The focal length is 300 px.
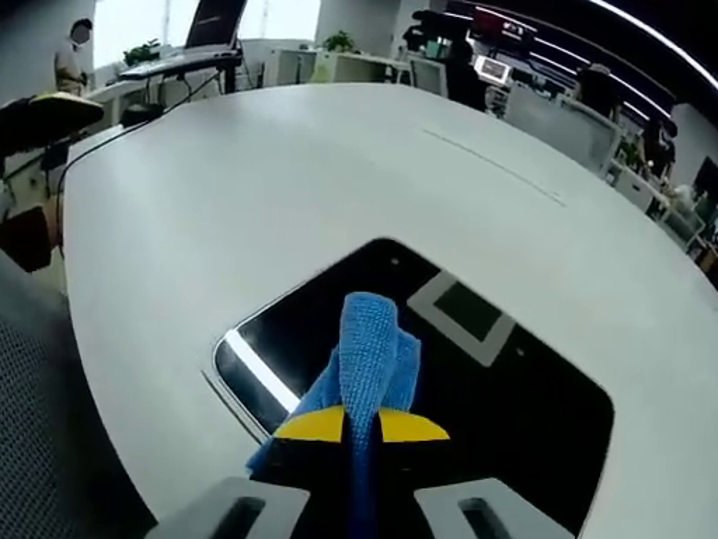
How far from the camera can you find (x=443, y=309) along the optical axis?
0.595 feet

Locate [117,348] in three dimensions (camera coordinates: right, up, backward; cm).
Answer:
(-13.9, -4.6, -12.4)

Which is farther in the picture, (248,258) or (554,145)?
(554,145)

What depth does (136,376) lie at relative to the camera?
117 mm

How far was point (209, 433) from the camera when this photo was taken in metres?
0.108

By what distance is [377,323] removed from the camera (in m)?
0.122

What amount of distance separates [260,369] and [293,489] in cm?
8.7

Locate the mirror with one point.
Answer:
(497, 385)

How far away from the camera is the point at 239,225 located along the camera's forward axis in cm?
21.8

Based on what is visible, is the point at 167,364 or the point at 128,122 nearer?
the point at 167,364

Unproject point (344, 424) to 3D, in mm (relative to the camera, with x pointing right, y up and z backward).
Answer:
(-5, -52, -90)

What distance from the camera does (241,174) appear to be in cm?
27.9

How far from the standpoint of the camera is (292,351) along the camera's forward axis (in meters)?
0.144

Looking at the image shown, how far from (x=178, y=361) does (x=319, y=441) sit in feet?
0.329

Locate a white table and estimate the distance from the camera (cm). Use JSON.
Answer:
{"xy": [230, 202], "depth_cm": 23.9}

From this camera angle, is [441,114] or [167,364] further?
[441,114]

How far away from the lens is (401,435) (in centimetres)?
7.8

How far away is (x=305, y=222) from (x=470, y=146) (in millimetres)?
413

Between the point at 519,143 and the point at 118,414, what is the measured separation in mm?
901
